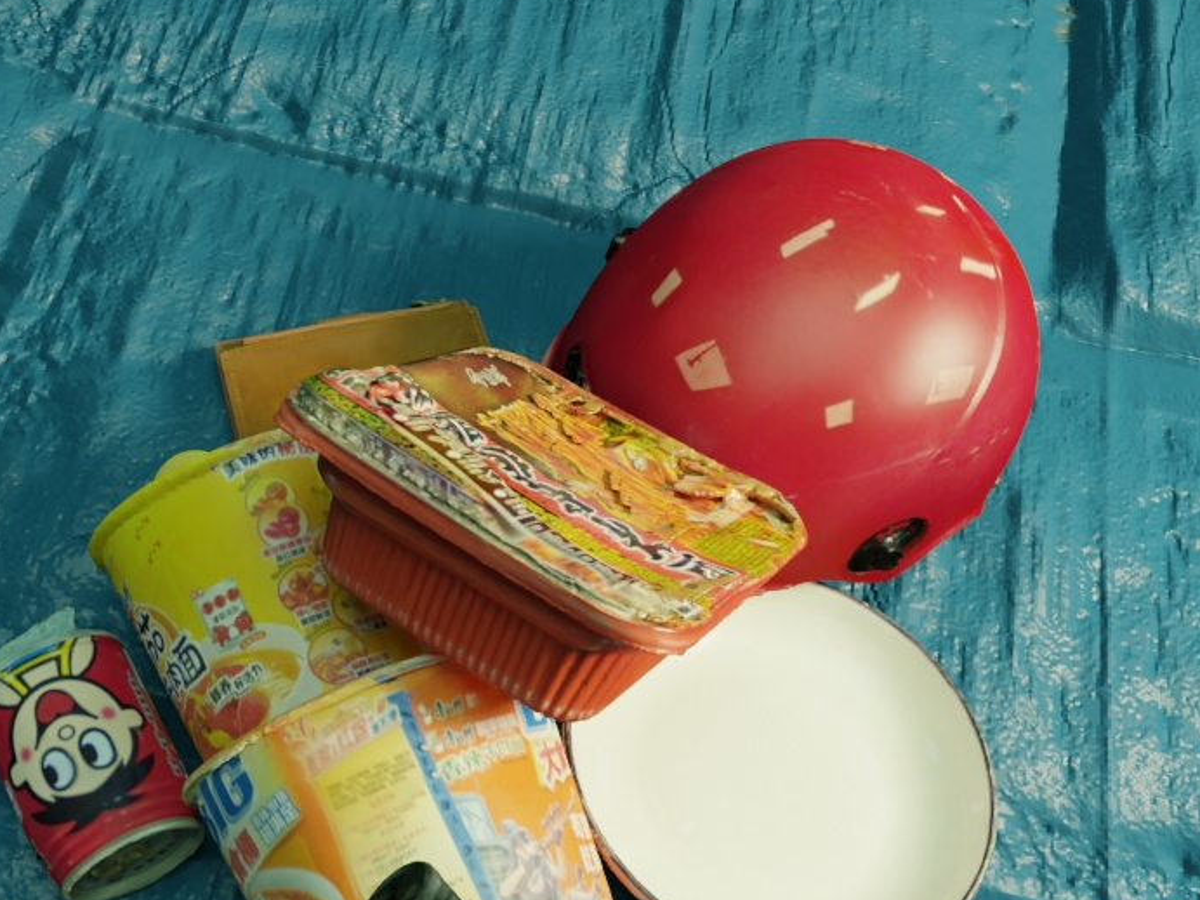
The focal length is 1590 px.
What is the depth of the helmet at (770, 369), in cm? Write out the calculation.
Opposite edges: (666, 202), (981, 514)
True span ≈ 20.0 cm
Apparent span = sqrt((981 - 666)^2 + (514 - 202)^2) = 443 px
Distance = focal length * true span / apparent span = 1590 * 20.0 / 443 = 71.8 cm
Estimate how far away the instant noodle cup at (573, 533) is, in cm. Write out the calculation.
Opposite edges: (285, 399), (714, 627)
True span ≈ 18.0 cm
Apparent span = sqrt((714 - 285)^2 + (627 - 399)^2) = 486 px
Distance = focal length * true span / apparent span = 1590 * 18.0 / 486 = 58.9 cm
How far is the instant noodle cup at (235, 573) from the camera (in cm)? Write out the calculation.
Opposite edges: (175, 455), (309, 700)
True span ≈ 11.6 cm
Apparent span = sqrt((309 - 175)^2 + (700 - 455)^2) = 279 px
Distance = focal length * true span / apparent span = 1590 * 11.6 / 279 = 66.1 cm
